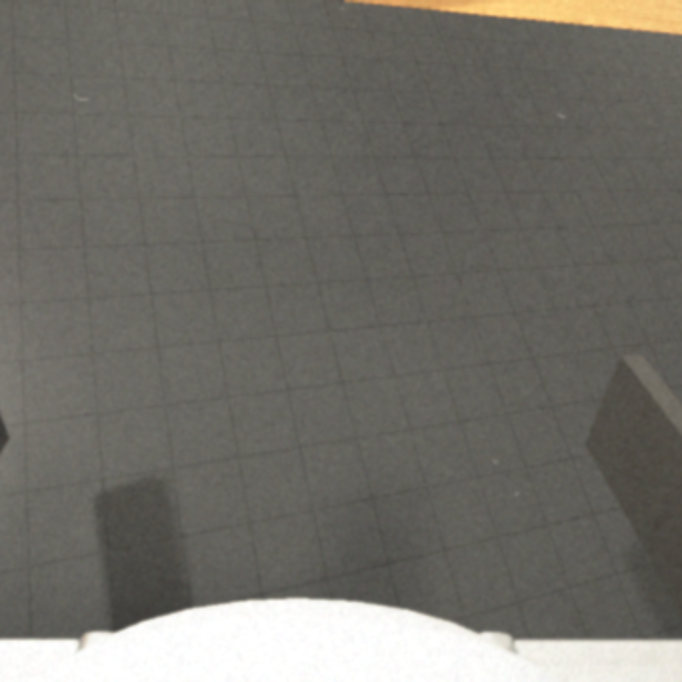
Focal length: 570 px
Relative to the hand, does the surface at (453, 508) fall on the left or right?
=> right
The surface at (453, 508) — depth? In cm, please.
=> 14.7 cm
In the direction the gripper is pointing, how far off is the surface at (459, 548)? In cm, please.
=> 0.8 cm
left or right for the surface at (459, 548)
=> right
